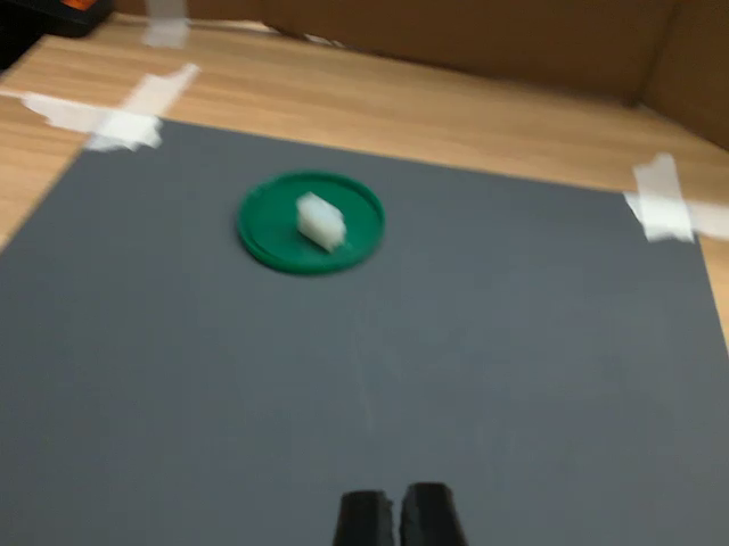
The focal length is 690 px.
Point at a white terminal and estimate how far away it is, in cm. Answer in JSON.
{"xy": [320, 218], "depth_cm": 39.1}
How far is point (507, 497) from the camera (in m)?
0.299
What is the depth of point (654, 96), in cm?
52.5
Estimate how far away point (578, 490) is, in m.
0.303
